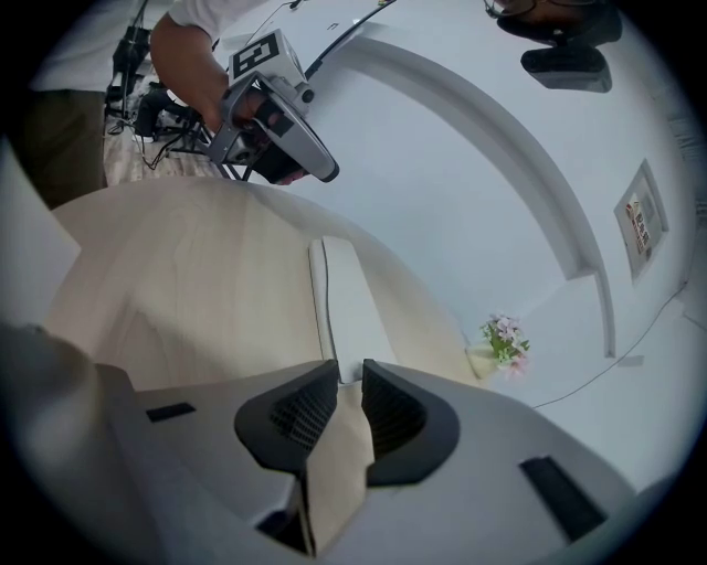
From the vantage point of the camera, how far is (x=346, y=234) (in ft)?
1.10

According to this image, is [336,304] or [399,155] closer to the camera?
[336,304]

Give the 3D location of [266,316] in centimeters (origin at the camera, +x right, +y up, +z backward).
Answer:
(-6.3, -2.7, -11.3)

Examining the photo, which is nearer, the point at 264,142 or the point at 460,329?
the point at 264,142

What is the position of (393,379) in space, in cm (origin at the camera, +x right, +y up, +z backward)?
(2.1, -5.1, -7.7)

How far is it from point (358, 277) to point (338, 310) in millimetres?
55

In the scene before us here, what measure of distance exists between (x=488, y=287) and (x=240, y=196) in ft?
3.21

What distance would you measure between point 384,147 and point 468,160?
0.41m

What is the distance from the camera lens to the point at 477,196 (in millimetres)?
616

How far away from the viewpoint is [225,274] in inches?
4.24

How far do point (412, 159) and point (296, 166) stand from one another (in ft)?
2.54

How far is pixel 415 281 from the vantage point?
505mm

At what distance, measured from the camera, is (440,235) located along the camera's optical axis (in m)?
0.74

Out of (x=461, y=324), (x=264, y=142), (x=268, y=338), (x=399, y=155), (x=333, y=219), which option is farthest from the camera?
(x=461, y=324)

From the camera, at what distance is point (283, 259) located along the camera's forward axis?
0.16 metres

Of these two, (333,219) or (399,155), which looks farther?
(399,155)

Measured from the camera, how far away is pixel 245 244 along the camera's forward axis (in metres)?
0.14

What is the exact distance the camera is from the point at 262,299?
0.389 feet

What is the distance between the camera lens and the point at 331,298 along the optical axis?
15.2cm

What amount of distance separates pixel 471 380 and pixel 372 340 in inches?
14.99

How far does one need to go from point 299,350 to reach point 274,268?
7.8 centimetres

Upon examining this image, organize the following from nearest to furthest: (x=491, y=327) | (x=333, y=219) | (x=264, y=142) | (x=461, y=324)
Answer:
(x=264, y=142) → (x=333, y=219) → (x=491, y=327) → (x=461, y=324)

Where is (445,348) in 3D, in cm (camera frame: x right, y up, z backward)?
(20.4, -15.2, -32.8)
